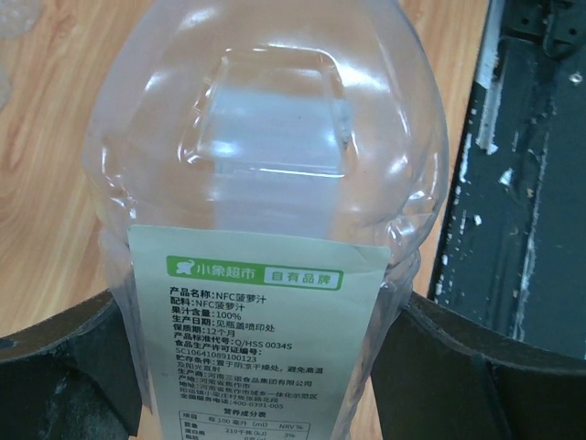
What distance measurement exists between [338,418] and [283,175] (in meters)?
0.07

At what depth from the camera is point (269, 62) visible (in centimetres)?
7.0

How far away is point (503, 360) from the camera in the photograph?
0.07 meters

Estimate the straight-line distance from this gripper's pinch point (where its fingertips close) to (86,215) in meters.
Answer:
0.23

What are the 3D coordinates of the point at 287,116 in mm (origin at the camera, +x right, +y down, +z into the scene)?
(-1, -18, 71)

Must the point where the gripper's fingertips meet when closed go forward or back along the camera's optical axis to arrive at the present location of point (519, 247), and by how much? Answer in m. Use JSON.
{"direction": "forward", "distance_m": 0.175}

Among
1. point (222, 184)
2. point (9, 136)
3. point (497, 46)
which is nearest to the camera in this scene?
point (222, 184)

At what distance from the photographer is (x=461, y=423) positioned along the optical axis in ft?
0.25

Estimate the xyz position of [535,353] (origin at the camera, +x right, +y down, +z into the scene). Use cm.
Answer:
(4.6, 2.5, 7.8)

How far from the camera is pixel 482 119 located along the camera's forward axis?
0.34 meters

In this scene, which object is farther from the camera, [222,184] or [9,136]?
[9,136]

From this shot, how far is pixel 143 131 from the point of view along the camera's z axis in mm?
72

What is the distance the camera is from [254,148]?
2.77 inches

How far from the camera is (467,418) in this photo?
0.07 metres

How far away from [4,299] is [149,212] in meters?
0.31

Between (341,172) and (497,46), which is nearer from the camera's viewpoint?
(341,172)

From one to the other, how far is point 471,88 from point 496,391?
338mm

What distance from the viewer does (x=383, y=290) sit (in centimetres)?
8.0

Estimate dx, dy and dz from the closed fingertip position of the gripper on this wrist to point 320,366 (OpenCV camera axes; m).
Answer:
(0.018, 0.014, -0.058)

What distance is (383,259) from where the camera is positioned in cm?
7.5

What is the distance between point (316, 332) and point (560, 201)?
32.6 cm

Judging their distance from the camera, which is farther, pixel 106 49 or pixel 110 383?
pixel 106 49

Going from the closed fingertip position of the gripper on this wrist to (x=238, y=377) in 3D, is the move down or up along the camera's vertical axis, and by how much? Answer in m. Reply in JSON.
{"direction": "down", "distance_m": 0.018}

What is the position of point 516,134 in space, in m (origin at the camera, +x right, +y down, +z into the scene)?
(0.186, -0.071, 0.341)

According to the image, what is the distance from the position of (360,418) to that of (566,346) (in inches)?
6.53

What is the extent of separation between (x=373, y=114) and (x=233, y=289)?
0.140 feet

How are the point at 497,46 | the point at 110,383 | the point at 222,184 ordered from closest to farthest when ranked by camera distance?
the point at 222,184, the point at 110,383, the point at 497,46
